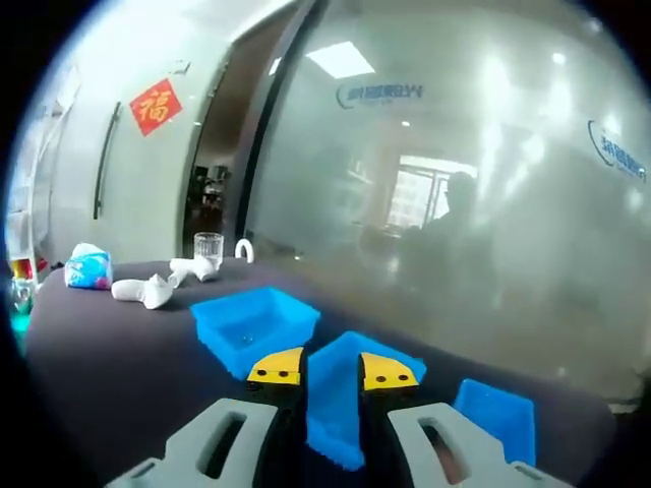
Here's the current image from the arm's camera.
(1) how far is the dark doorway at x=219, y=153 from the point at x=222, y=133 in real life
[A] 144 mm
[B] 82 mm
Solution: A
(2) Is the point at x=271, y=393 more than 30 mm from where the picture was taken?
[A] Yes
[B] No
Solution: A
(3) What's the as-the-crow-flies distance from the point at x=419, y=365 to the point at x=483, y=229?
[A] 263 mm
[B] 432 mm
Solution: A
